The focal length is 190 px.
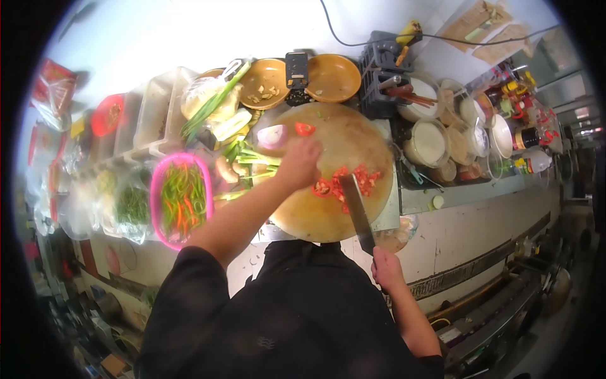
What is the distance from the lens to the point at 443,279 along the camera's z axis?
1.399 meters

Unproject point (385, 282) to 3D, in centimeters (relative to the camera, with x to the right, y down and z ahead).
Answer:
(16.3, 21.0, 37.7)

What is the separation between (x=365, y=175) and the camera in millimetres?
571

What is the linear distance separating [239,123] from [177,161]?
0.812 feet

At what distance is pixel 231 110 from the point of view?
488 millimetres

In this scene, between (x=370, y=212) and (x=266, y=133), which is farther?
(x=370, y=212)

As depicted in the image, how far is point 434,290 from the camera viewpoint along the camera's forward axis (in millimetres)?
1409

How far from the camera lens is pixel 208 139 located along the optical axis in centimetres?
55.6

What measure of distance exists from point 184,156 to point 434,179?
32.61 inches

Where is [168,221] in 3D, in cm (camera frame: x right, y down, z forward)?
(-48.8, 11.2, 51.7)

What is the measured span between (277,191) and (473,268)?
2175 mm

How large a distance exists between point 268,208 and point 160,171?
456 mm

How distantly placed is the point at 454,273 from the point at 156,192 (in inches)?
88.41

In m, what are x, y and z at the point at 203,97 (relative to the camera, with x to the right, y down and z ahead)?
(-0.329, -0.272, 0.469)

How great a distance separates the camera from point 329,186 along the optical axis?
0.548 meters

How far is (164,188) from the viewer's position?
0.521 metres

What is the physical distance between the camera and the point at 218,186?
581 mm

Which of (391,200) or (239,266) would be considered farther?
(239,266)

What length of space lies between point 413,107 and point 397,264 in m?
0.473

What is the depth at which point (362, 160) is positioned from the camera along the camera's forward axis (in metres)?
0.582

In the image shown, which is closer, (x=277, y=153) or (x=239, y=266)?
(x=277, y=153)
